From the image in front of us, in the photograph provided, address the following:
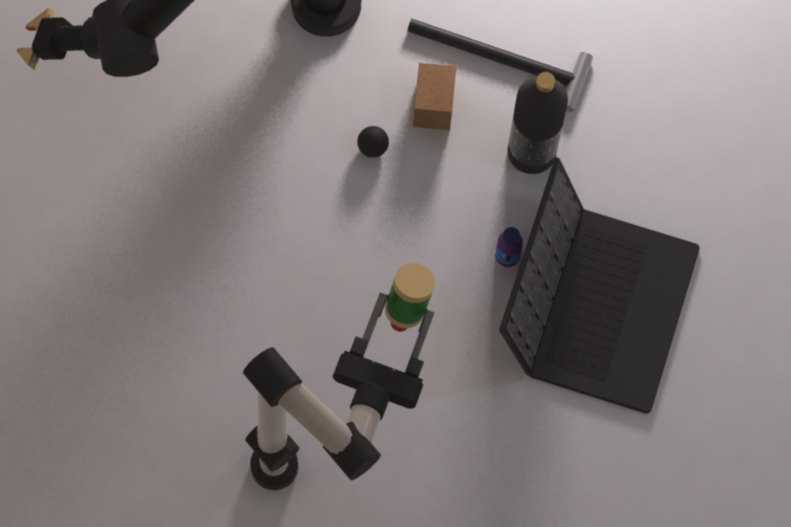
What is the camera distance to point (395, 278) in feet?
12.390

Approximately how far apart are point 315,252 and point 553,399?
1.614ft

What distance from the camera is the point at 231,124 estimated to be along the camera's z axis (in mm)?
4312

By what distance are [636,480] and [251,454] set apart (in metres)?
0.657

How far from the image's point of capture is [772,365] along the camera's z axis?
418.1 cm

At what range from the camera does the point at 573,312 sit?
4.192 m

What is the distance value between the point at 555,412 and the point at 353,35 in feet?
2.597

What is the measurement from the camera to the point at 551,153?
4228 mm

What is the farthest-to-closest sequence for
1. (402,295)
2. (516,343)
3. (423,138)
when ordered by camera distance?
(423,138) → (516,343) → (402,295)

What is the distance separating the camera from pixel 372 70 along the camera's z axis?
14.284 ft

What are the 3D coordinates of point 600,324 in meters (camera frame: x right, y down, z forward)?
(0.356, 0.107, 4.187)

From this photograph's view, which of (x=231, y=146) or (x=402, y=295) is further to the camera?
(x=231, y=146)

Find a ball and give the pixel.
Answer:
(372,142)

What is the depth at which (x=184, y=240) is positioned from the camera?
13.894 feet

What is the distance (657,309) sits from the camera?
4.199m

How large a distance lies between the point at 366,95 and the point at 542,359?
586 millimetres

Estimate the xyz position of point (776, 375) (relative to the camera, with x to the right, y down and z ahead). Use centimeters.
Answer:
(66.0, 19.3, 417.5)
